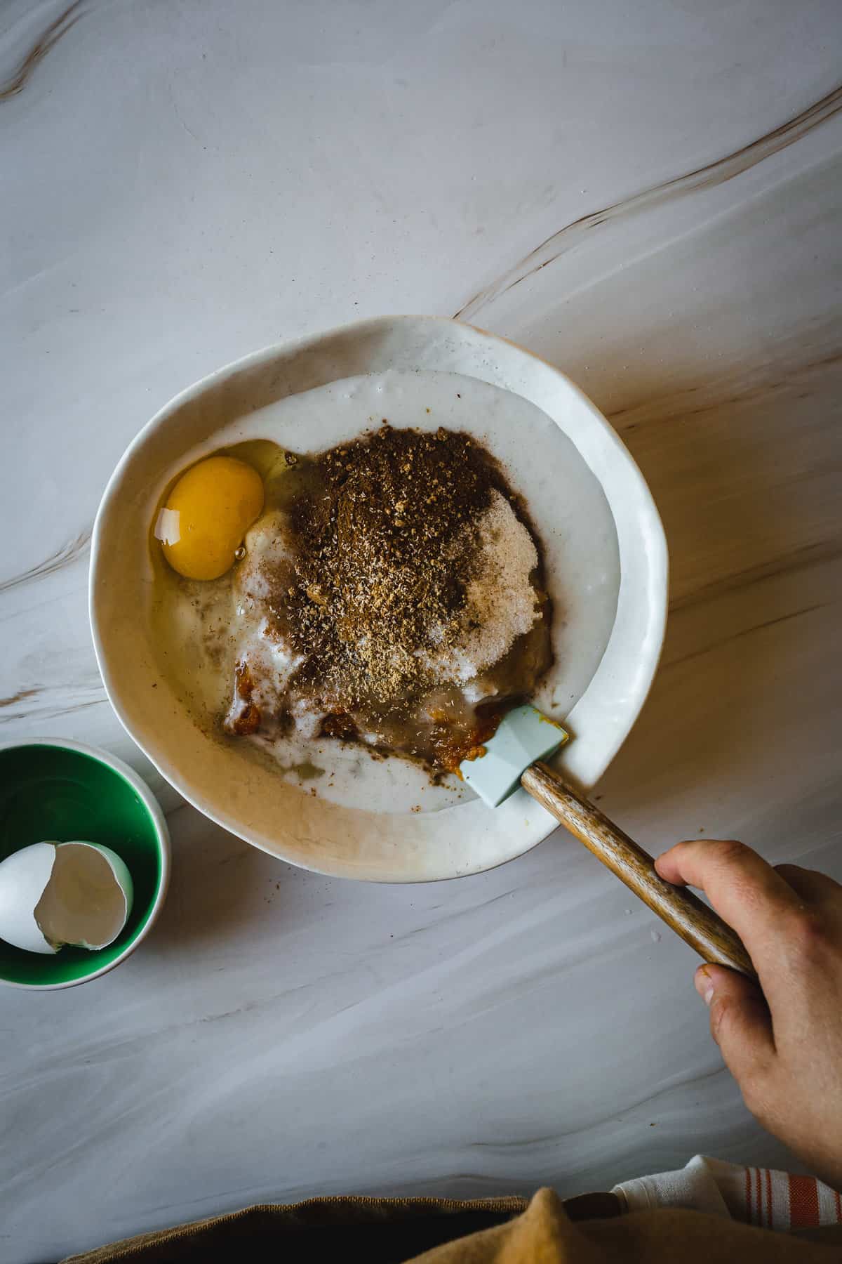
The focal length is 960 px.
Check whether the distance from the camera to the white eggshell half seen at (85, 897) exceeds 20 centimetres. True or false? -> true
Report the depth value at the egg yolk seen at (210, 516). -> approx. 38 centimetres
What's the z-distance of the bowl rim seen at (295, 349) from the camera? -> approx. 37 centimetres
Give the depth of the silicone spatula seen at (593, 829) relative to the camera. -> approx. 35 centimetres
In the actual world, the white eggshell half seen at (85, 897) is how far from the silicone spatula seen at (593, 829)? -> approx. 20 centimetres
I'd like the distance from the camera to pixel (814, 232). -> approx. 41 centimetres
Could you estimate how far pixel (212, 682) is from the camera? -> approx. 39 centimetres
